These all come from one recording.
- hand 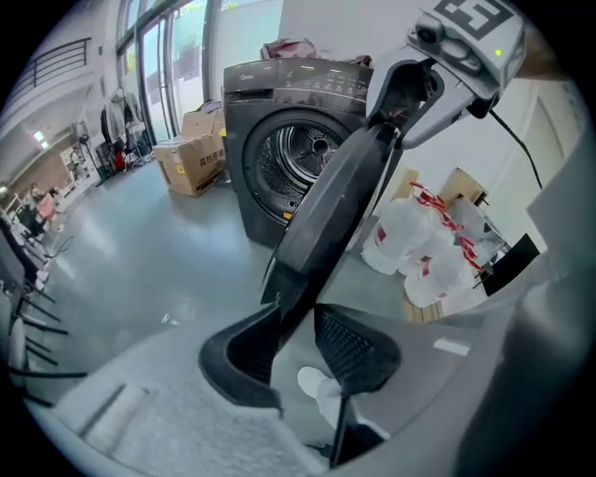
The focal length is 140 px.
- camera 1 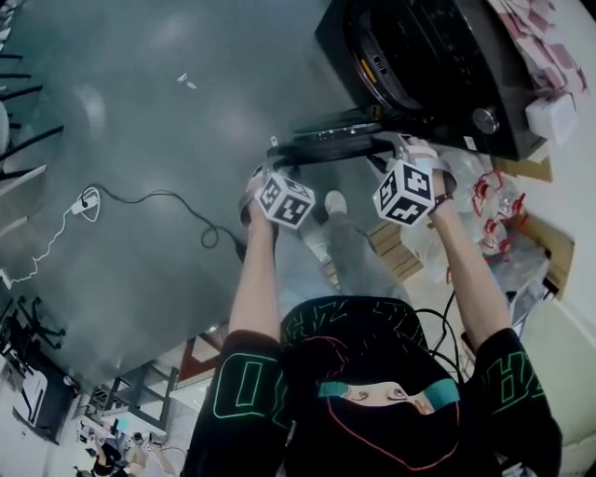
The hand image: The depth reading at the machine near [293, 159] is 507 mm.
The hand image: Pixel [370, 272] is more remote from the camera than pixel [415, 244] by 223 mm.
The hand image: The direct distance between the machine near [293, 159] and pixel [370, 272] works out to 783 mm.
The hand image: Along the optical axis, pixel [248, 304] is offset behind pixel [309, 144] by 173 mm.
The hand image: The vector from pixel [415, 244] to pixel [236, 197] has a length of 1320 mm.
